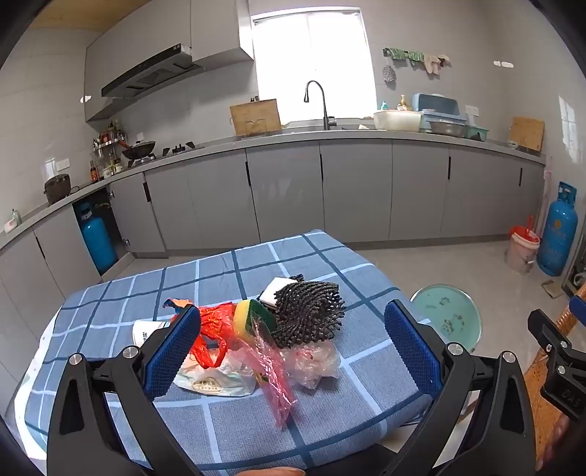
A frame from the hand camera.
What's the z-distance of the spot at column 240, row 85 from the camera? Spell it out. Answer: fifty-nine inches
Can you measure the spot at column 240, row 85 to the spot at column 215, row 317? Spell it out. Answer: seventy-three inches
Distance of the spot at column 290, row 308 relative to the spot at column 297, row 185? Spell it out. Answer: forty-two inches
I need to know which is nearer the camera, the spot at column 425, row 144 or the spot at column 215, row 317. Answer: the spot at column 215, row 317
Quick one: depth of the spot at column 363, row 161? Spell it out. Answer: forty-seven inches
